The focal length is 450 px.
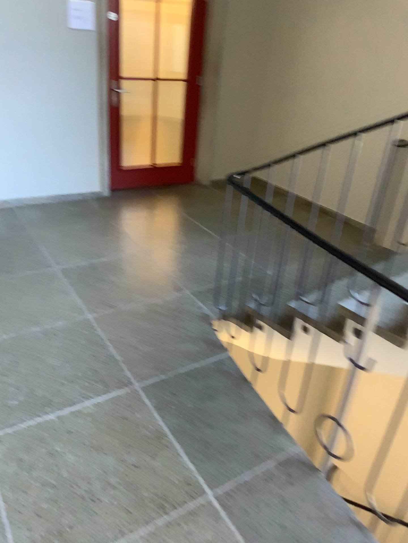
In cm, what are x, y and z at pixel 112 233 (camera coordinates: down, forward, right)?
(-28, 386, -77)

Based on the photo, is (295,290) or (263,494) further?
(295,290)

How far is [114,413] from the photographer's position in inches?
80.9

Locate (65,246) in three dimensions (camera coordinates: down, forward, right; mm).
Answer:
(-155, 3566, -1084)

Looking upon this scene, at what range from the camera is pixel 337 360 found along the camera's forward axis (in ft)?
7.15

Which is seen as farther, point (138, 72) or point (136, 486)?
point (138, 72)

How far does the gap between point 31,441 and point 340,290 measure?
182cm

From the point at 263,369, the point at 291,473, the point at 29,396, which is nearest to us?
the point at 291,473

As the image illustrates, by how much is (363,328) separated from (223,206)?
264 centimetres

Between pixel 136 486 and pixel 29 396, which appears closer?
pixel 136 486

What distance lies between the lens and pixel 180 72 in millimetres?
4586

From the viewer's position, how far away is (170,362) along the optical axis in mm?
2422

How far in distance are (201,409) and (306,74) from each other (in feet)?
12.4

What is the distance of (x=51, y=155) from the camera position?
4.14m

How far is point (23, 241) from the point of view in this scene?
357 centimetres

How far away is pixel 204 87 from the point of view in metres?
4.76

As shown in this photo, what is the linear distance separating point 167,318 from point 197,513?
1292 millimetres

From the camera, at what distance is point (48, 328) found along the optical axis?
8.48ft

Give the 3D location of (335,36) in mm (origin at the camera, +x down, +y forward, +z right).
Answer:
(-2177, 4277, 1255)

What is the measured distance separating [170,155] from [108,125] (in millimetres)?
822

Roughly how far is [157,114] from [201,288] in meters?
2.36

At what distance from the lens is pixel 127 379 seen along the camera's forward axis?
2268mm

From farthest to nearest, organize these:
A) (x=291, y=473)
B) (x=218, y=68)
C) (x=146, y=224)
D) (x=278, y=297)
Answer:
1. (x=218, y=68)
2. (x=146, y=224)
3. (x=278, y=297)
4. (x=291, y=473)
